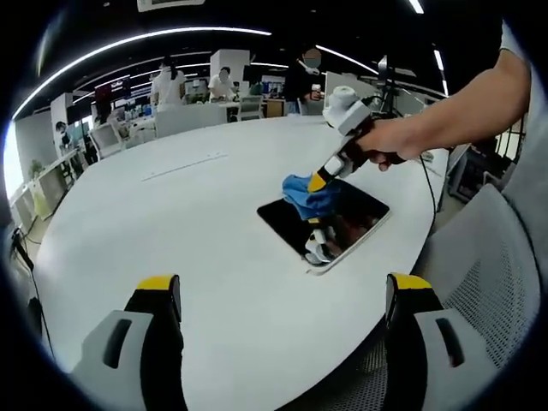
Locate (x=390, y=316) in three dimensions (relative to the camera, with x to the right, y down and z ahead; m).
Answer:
(0.058, 0.059, 0.069)

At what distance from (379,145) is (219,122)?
114.0cm

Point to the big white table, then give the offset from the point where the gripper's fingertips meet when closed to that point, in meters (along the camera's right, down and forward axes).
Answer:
(172, 223), offset (-0.207, -0.016, 0.180)

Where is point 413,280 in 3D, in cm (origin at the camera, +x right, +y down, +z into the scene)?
(7.9, 4.5, 8.0)

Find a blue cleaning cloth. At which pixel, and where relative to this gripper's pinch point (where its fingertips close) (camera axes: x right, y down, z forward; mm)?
[301,193], offset (41, -72, 215)

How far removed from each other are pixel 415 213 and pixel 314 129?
2.535 ft

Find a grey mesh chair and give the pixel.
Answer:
(479, 282)

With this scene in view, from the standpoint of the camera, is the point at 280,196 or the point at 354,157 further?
the point at 280,196

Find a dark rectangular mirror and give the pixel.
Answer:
[324, 224]

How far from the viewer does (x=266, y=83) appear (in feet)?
14.98

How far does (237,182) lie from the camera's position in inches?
16.92

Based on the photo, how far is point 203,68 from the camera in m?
4.43

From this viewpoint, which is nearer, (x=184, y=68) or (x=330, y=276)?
(x=330, y=276)

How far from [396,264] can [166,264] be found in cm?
35.7

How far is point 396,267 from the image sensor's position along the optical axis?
8.99 inches

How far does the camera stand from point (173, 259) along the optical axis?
9.29 inches

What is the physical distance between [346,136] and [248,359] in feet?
1.09

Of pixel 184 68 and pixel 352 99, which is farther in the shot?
pixel 184 68

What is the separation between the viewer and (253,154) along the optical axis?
0.59 meters

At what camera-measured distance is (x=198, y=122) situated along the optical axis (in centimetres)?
102.1

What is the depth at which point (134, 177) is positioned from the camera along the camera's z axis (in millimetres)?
484
